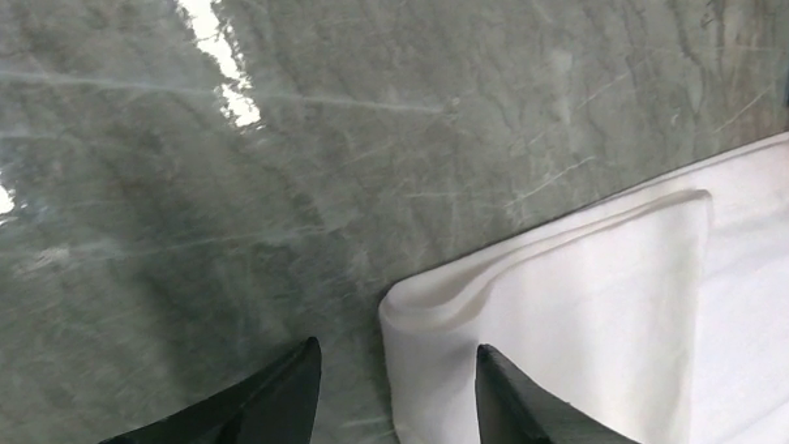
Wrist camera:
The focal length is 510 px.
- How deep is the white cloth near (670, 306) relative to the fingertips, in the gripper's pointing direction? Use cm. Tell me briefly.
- Estimated 5 cm.
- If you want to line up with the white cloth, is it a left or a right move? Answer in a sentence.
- The answer is right.
